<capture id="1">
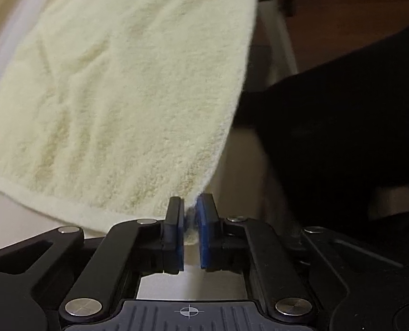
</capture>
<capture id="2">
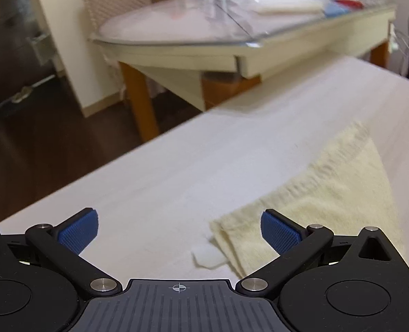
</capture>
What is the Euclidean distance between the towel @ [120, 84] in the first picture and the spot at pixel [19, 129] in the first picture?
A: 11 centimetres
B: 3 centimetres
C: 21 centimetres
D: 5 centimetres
A
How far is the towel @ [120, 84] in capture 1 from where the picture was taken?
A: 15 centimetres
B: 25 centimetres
B
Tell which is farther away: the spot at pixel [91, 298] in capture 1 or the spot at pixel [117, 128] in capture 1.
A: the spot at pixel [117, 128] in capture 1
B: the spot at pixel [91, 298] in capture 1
A
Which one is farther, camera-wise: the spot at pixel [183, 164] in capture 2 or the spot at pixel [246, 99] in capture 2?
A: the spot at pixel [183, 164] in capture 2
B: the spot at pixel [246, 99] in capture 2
B
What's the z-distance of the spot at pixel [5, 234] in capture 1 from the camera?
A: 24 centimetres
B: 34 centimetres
A
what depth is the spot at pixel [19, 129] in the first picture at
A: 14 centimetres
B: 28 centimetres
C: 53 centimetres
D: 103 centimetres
B
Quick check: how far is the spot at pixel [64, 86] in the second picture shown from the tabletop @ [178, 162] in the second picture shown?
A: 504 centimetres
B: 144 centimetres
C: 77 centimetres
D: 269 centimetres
D
